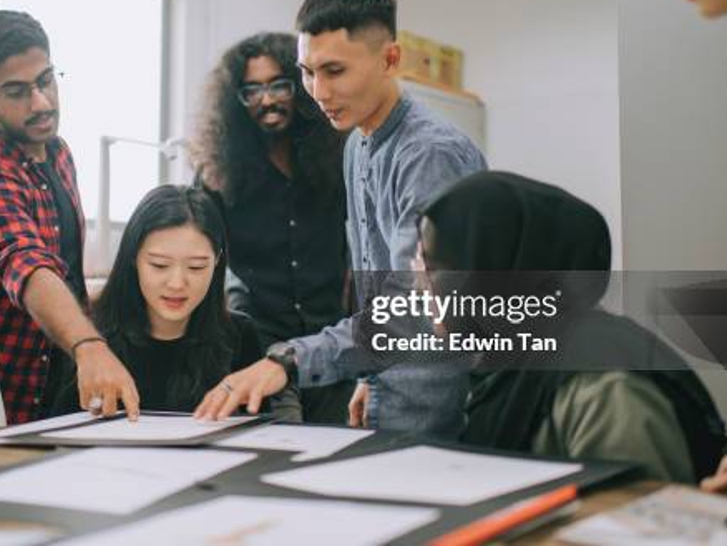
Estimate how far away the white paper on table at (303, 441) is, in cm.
90.8
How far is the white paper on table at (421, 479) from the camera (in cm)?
70.0
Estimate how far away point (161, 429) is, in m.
0.998
